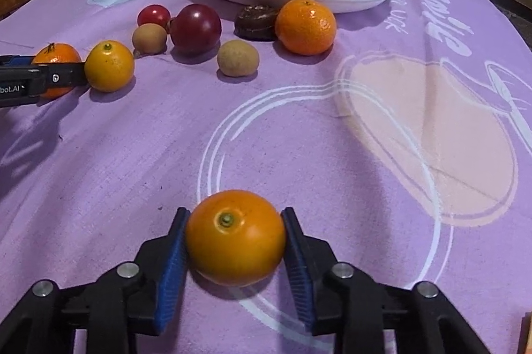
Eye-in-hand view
> Name the wider object in real life: the small tan fruit at <237, 55> or the red fruit at <195, 28>.
red fruit
> Which 3D move takes the red fruit at <195, 28> to the small tan fruit at <237, 55>, stated as camera left/right, up/down and forward/back distances? I need it in cm. Count right and up and forward as positive.
(+3.0, -2.6, -1.2)
